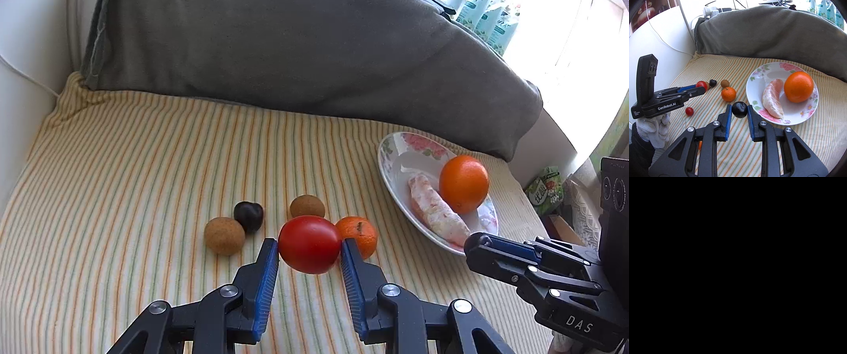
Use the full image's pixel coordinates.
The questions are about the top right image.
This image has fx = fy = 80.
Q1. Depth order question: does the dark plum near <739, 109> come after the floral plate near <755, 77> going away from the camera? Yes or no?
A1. No

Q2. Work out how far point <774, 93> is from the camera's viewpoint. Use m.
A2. That's 0.162 m.

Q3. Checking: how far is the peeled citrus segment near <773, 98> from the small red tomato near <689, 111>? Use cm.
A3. ~20.6 cm

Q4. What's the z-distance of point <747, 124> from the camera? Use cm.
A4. Its depth is about 15.9 cm.

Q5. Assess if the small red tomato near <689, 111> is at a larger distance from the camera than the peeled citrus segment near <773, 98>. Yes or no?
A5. Yes

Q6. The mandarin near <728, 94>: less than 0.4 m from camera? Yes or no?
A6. Yes

